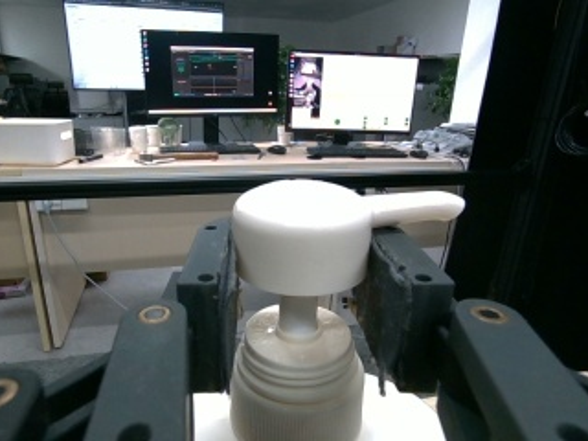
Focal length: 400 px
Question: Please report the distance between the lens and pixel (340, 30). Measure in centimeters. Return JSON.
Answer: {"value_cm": 555.6}

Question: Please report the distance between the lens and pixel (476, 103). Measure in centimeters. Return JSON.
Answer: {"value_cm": 238.8}

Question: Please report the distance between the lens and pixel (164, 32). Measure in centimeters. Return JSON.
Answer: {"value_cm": 155.4}

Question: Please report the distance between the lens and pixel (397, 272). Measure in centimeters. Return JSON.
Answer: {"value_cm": 8.3}

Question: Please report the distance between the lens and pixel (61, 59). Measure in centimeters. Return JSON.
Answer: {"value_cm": 504.2}

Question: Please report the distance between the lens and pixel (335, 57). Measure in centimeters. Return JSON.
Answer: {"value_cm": 169.9}

